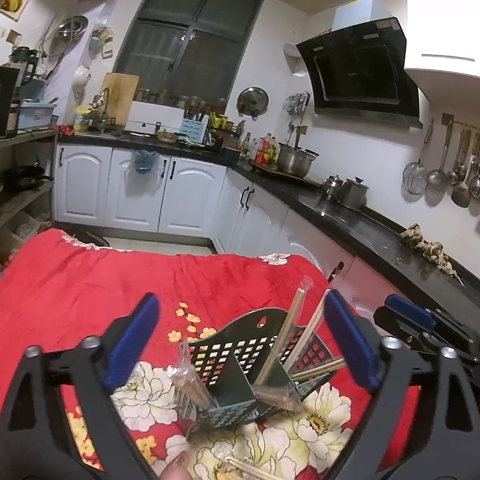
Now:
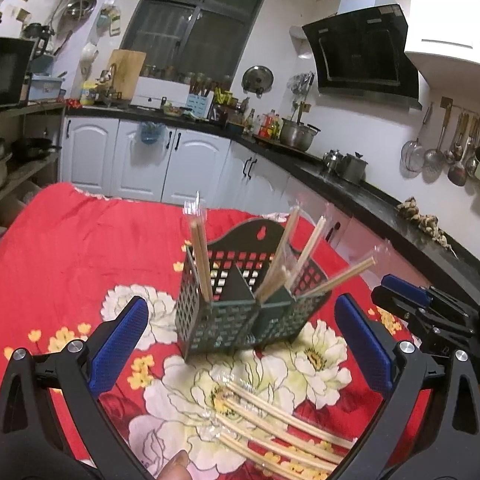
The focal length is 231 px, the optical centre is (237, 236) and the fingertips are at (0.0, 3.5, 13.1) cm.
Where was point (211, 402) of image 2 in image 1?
[215, 477]
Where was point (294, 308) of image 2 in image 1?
[297, 391]
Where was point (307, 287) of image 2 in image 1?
[311, 362]
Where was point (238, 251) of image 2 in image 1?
[236, 341]
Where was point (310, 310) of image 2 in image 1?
[313, 385]
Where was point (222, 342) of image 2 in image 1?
[223, 423]
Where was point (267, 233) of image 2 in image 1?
[268, 321]
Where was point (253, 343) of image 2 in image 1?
[254, 418]
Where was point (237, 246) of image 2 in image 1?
[236, 337]
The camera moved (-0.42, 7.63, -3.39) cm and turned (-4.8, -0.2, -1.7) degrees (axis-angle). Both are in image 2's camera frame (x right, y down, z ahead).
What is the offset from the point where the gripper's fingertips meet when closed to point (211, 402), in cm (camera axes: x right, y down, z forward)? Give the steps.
Same point in image 1: (215, 477)
Lens distortion: too large to triangulate
Depth ≈ 20.5 cm
Right of the camera ≈ -2.9 cm
Down from the camera ≈ 18.4 cm
From the fingertips = (right, down, depth) − fingertips = (-2.9, 18.4, 20.5) − (0.0, 3.5, 13.1) = (-2.9, 14.9, 7.4) cm
If I closed now, would that point be between the fingertips? no
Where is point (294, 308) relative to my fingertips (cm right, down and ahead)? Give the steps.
Same point in image 1: (297, 391)
Lens distortion: too large to triangulate
Depth ≈ 26.5 cm
Right of the camera ≈ 6.9 cm
Down from the camera ≈ 8.8 cm
From the fingertips = (right, down, depth) − fingertips = (6.9, 8.8, 26.5) − (0.0, 3.5, 13.1) = (6.9, 5.3, 13.4) cm
If I closed now, would that point be between the fingertips? no
